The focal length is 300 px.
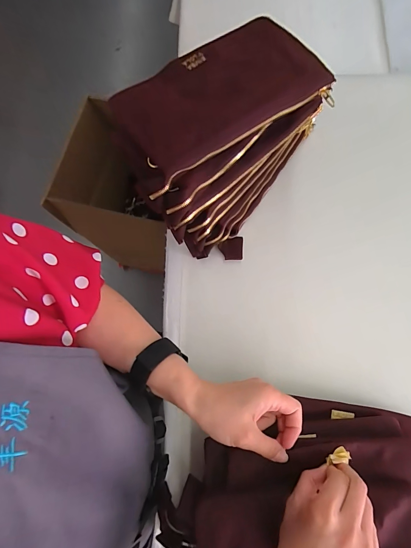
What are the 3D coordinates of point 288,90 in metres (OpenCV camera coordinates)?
(0.097, -0.201, 0.340)

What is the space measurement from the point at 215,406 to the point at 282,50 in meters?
0.40

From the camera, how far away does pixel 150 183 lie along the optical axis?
34.7cm

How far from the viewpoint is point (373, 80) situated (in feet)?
1.68

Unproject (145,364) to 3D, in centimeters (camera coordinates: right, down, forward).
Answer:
(-5.7, 9.4, 30.0)

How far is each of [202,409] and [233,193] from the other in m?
0.26

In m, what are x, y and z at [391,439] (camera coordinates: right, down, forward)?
(0.207, 0.185, 0.284)

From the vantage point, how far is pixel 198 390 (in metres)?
0.28

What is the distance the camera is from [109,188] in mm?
1134

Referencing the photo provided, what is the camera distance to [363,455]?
27.9cm

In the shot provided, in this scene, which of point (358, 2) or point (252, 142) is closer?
point (252, 142)

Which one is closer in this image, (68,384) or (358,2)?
(68,384)

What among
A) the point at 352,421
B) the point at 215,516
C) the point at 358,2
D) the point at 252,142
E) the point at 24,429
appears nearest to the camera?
the point at 24,429

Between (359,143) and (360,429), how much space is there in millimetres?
530

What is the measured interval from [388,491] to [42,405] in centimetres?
31.8

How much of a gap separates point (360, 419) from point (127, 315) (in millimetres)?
294

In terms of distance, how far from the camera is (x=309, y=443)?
293mm

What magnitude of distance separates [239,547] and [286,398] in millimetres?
147

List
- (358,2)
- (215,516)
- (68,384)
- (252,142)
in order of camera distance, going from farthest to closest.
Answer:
(358,2) → (252,142) → (215,516) → (68,384)

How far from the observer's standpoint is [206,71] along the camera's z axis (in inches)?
14.87

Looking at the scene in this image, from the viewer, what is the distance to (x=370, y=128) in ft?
1.84

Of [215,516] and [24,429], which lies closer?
[24,429]

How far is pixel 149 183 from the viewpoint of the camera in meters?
0.35
